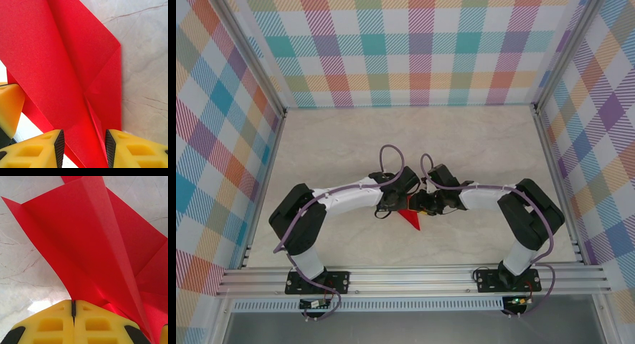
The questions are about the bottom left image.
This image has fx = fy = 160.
Tell me the up/down offset of the paper plane at (83, 245) relative to the end effector's line of sight in the wrist image. In millimetres, please.
28 millimetres up
How much further along its pointing direction must the tool tip go to reach the level of the paper plane at (83, 245)? In millimetres, please.
~30 millimetres
Where is the paper plane at (83, 245) left-right relative to the gripper fingers, and how far? In millimetres, please.
6 millimetres right
